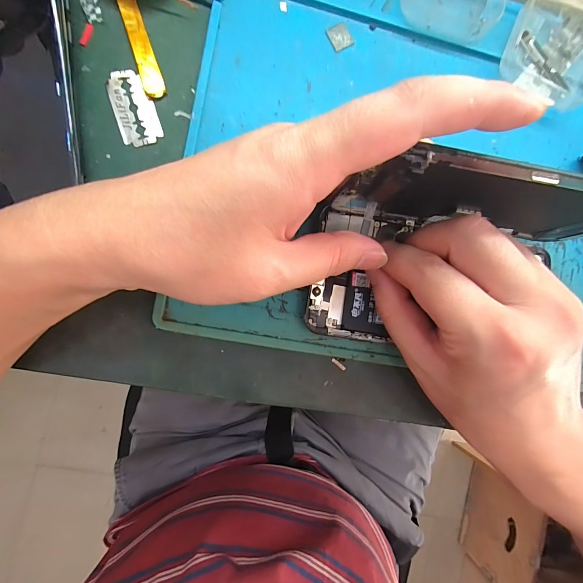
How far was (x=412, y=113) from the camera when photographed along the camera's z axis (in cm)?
9.5

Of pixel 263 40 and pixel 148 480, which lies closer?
pixel 263 40

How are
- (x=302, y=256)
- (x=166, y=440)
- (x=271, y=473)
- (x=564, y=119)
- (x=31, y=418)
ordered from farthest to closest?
(x=31, y=418) → (x=166, y=440) → (x=271, y=473) → (x=564, y=119) → (x=302, y=256)

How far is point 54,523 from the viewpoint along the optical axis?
0.85 metres

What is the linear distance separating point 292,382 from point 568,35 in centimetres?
29.2

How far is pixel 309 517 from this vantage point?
0.28 metres

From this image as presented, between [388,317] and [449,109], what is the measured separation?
0.10m

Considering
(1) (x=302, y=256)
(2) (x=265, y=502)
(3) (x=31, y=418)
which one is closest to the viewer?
(1) (x=302, y=256)

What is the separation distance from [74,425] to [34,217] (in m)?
1.03

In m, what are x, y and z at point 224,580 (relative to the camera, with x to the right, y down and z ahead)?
(-0.048, 0.207, 0.222)

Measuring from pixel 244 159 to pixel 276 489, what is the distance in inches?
12.55

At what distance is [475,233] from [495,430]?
0.296 feet

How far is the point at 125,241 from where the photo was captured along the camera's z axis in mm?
105

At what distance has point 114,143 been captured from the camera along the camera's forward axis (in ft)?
0.57

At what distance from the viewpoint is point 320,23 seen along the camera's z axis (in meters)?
0.19

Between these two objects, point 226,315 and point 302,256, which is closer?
point 302,256

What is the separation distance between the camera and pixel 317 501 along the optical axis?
308mm

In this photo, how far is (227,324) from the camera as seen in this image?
17.7 cm

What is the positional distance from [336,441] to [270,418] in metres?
0.10

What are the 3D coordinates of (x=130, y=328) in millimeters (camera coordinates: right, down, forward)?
(-89, 20, 172)

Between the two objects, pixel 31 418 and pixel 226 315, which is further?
pixel 31 418

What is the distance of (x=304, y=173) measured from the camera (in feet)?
0.33

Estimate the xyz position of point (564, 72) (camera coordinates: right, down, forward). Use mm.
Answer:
(182, -146, 206)
